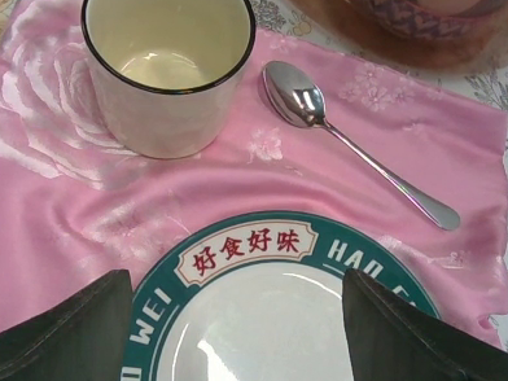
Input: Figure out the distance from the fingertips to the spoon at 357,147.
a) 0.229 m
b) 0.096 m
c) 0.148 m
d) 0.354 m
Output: a
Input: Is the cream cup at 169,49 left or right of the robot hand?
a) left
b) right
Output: a
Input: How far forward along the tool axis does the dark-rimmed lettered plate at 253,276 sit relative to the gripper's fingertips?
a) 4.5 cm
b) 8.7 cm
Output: b
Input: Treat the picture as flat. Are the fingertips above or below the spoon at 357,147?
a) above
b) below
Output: b
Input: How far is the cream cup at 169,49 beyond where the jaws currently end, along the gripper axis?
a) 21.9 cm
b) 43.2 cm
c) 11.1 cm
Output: a
